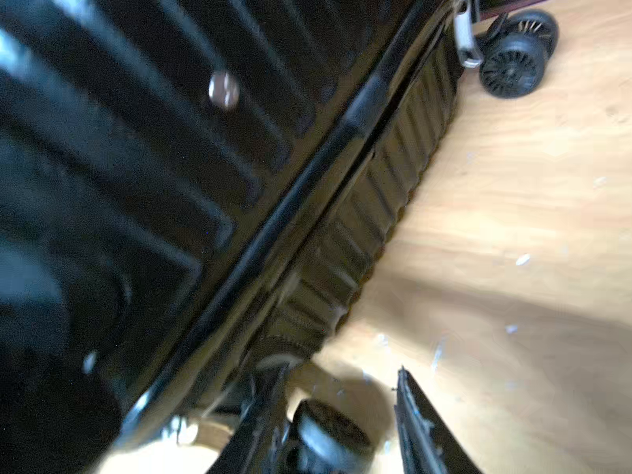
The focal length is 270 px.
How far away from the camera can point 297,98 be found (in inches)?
4.70

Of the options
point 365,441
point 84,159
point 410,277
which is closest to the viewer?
point 84,159

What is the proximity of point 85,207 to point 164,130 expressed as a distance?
0.032 meters

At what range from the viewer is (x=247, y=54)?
0.103 m

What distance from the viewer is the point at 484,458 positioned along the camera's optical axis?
0.135 meters

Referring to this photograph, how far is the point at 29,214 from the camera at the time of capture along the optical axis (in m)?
0.077

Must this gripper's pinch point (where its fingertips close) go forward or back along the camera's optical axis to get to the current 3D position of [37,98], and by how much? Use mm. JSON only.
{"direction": "back", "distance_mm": 21}

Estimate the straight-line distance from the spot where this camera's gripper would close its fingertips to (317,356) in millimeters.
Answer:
127

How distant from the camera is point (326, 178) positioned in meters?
0.135

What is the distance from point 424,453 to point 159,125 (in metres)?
0.118

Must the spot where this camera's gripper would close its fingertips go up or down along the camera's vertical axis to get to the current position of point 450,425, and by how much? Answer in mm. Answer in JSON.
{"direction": "down", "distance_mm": 51}

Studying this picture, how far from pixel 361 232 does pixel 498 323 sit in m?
0.103

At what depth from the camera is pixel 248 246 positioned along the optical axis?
0.396 ft

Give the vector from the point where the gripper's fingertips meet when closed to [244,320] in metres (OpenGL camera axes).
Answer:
(-0.040, 0.012, -0.037)

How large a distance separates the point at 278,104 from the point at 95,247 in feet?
0.269

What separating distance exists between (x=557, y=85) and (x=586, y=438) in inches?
9.93

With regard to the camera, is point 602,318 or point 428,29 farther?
point 428,29

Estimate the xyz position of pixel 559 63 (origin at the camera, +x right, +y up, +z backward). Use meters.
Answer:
(0.225, 0.149, -0.232)

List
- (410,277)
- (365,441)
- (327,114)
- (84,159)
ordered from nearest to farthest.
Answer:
1. (84,159)
2. (327,114)
3. (365,441)
4. (410,277)

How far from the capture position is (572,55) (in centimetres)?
22.9

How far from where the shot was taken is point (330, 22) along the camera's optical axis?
0.399ft

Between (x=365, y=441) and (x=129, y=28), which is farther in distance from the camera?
(x=365, y=441)

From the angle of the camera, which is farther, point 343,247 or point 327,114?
point 343,247

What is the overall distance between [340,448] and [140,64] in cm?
17.7

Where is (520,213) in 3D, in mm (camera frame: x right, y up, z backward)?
(150, 16, -185)

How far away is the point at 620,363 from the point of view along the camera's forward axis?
0.124 m

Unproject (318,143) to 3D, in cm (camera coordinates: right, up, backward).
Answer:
(0.2, 4.3, -13.1)
